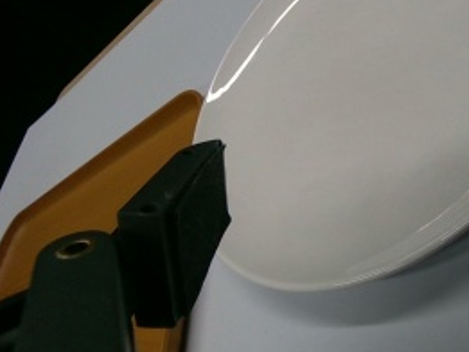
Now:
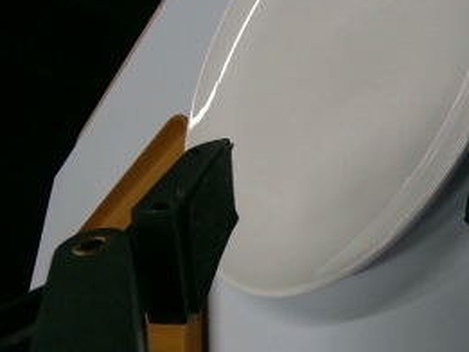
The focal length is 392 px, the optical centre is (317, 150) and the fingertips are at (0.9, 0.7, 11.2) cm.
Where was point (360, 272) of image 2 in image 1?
[375, 279]
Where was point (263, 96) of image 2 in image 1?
[288, 89]
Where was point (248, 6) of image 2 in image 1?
[288, 0]
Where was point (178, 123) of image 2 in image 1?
[190, 98]
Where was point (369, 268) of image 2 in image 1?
[387, 278]
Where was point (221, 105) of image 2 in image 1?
[242, 90]
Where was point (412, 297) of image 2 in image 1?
[429, 312]
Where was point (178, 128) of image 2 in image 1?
[190, 103]
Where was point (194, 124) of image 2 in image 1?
[211, 103]
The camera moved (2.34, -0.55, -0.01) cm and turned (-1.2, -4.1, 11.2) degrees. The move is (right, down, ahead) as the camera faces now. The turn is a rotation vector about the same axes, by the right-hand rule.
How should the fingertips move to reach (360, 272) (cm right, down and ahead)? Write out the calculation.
Same point in image 1: (375, 279)
Lens distortion: small
With the camera's turn undone = (375, 279) rotated by (1.2, 4.1, -11.2) degrees = (427, 255)
Disparity in x = 427 - 360 = 67 px
Pixels from centre = 427 - 317 = 110 px
Depth = (focal length * move right - pixels from centre * move ahead) / disparity = (392 * 2.34 - 110 * (-0.01)) / 67 = (917.28 - (-1.1)) / 67 = 918.38 / 67 = 13.7 cm
Right of the camera = (x - centre x) * depth / focal length = (360 - 317) * 13.7 / 392 = 1.5 cm
Down from the camera = (y - centre y) * depth / focal length = (272 - 150) * 13.7 / 392 = 4.3 cm
From the fingertips = (right, down, depth) - fingertips = (1.5, 4.3, 13.7) - (0.9, 0.7, 11.2) = (0.6, 3.6, 2.5) cm
Would closing now pinch that exact spot? no
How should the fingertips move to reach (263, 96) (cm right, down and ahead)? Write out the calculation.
Same point in image 1: (288, 89)
Lens distortion: small
With the camera's turn undone = (288, 89) rotated by (1.2, 4.1, -11.2) degrees = (304, 85)
Disparity in x = 304 - 263 = 41 px
Pixels from centre = 304 - 317 = -13 px
Depth = (focal length * move right - pixels from centre * move ahead) / disparity = (392 * 2.34 - (-13) * (-0.01)) / 41 = (917.28 - 0.13) / 41 = 917.15 / 41 = 22.4 cm
Right of the camera = (x - centre x) * depth / focal length = (263 - 317) * 22.4 / 392 = -3.1 cm
Down from the camera = (y - centre y) * depth / focal length = (96 - 150) * 22.4 / 392 = -3.1 cm
From the fingertips = (right, down, depth) - fingertips = (-3.1, -3.1, 22.4) - (0.9, 0.7, 11.2) = (-4.0, -3.8, 11.2) cm
Would closing now pinch that exact spot? no
